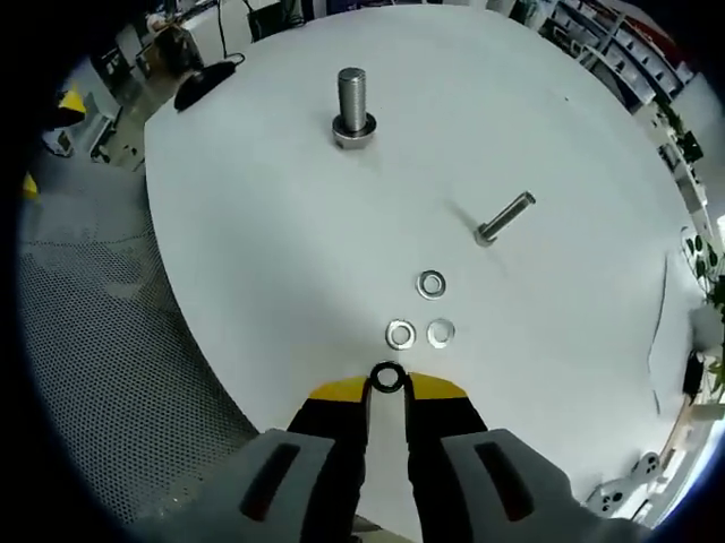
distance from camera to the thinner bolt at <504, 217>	0.130 m
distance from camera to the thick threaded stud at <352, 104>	0.138 m
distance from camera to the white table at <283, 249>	0.159 m
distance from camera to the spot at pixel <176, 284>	0.151 m
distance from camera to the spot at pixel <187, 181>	0.174 m
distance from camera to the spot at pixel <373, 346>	0.147 m
